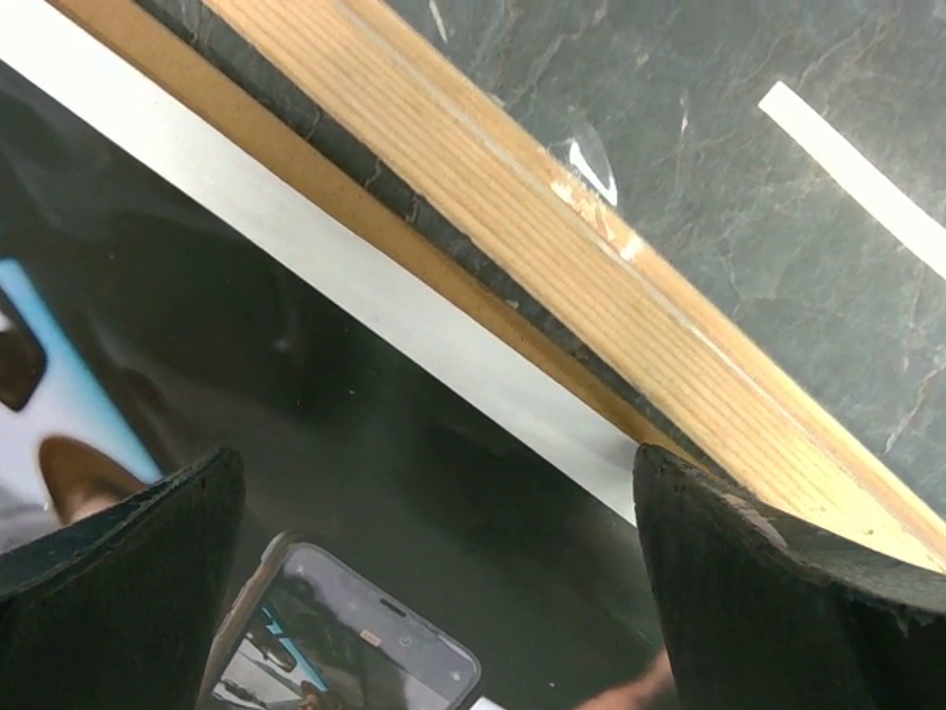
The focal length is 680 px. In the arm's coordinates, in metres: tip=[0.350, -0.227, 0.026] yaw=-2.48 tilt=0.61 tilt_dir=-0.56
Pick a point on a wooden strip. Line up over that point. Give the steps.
Wooden strip: at (353, 55)
Going straight down, the gripper lands at: (447, 442)
Error right in the picture ≈ -0.019 m
Error up in the picture ≈ 0.083 m
Picture right, in the arm's axes = (cos(yaw), sin(yaw)) = (cos(-2.48), sin(-2.48)) = (-0.789, -0.614)
Picture up, in the arm's axes = (-sin(yaw), cos(yaw)) = (0.614, -0.789)
Move = error right × picture right + error up × picture up = -0.019 × (-0.789, -0.614) + 0.083 × (0.614, -0.789) = (0.066, -0.054) m
Goal = tip + move = (0.350, -0.227) + (0.066, -0.054) = (0.416, -0.281) m
Distance to move = √(0.066² + (-0.054)²) = 0.085 m
Lined up before the move (within 0.02 m)? 0.085 ≥ 0.02, so no
